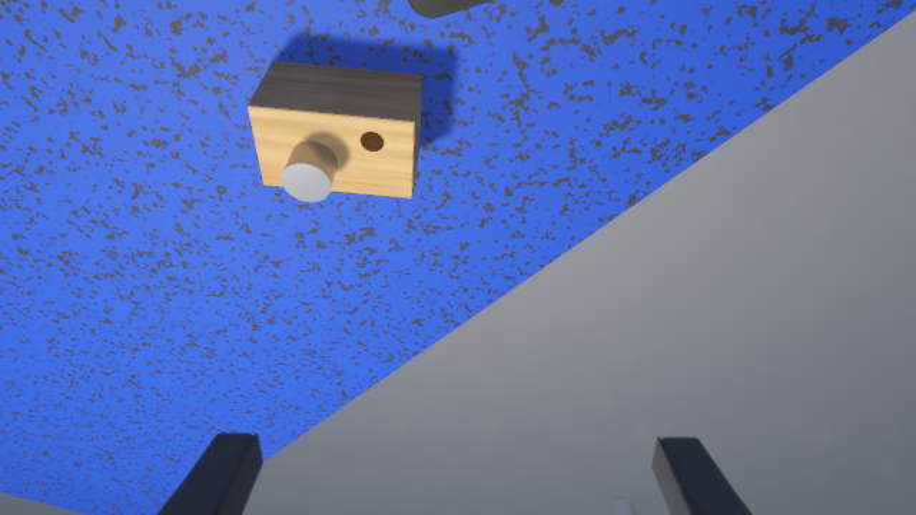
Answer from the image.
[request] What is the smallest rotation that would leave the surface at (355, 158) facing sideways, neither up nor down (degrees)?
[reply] Roughly 90 deg
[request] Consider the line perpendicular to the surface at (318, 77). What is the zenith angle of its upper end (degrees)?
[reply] Roughly 90 deg
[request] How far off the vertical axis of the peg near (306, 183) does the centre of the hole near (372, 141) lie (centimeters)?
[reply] Roughly 2.9 centimetres
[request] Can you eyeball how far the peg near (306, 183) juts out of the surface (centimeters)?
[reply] Roughly 1.6 centimetres
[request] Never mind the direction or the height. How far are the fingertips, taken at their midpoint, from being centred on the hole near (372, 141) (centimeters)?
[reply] Roughly 4.4 centimetres
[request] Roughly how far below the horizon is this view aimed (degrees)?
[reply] Roughly 44 deg
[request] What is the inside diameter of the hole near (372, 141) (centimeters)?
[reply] Roughly 1.0 centimetres
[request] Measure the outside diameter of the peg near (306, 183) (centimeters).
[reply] Roughly 2.1 centimetres
